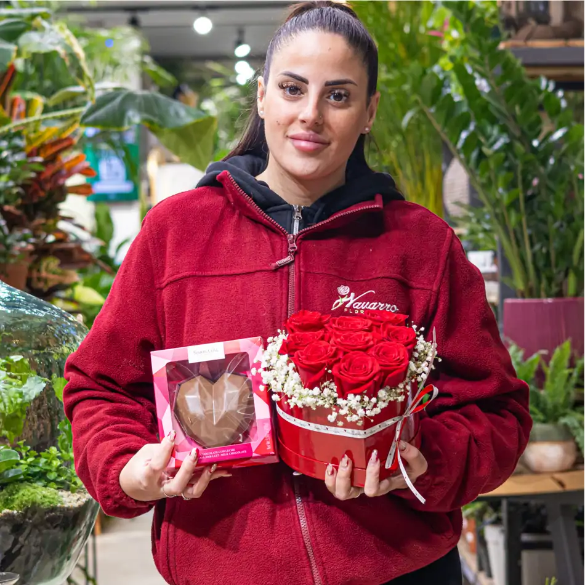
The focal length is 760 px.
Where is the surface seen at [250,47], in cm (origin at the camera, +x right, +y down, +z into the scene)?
(-63, -372, 1157)

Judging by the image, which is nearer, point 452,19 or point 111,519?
point 452,19

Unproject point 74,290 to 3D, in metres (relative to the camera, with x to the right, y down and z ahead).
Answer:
(-1.16, -0.01, 4.05)

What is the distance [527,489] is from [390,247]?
1.32m

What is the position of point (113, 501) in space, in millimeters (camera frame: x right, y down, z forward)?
(-270, 315, 1148)

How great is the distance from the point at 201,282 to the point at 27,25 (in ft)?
6.80

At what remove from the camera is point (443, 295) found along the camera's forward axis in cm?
128

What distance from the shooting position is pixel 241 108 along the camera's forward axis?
1.63 meters

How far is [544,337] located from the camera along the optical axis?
265 centimetres

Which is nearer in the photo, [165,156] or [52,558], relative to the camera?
[52,558]

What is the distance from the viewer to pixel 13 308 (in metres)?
1.55

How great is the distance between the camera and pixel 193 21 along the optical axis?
10.6 meters

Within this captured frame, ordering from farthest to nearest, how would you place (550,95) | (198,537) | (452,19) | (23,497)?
(452,19), (550,95), (23,497), (198,537)

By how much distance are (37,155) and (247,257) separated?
2114 mm

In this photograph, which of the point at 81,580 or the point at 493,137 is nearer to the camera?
the point at 493,137

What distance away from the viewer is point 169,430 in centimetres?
109

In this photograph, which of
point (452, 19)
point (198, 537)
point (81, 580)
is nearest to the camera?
point (198, 537)

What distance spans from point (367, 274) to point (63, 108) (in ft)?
10.8

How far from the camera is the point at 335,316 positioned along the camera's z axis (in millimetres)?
1226

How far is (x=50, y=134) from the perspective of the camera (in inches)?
123

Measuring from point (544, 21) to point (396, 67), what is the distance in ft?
2.87

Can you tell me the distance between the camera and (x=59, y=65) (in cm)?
403

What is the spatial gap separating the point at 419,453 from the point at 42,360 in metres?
0.82
